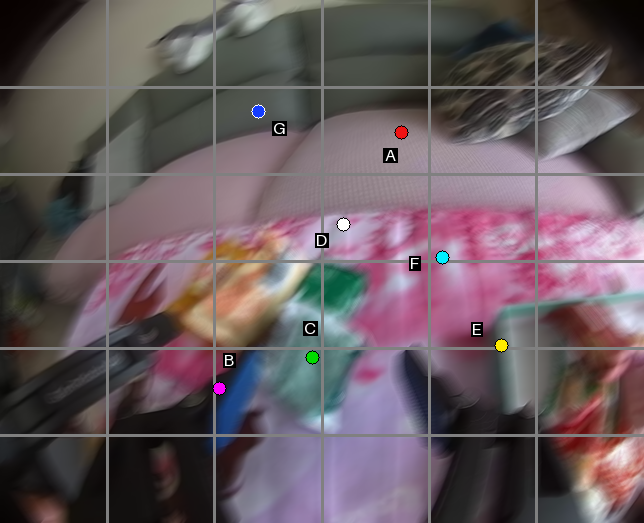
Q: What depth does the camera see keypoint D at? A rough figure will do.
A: 27 cm
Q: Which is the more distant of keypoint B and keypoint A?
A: keypoint A
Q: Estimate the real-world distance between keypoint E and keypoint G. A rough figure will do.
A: 90 cm
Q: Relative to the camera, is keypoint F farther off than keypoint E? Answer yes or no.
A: yes
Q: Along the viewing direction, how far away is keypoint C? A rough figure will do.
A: 13 cm
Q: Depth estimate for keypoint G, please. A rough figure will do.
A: 67 cm
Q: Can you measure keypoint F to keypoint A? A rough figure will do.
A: 32 cm
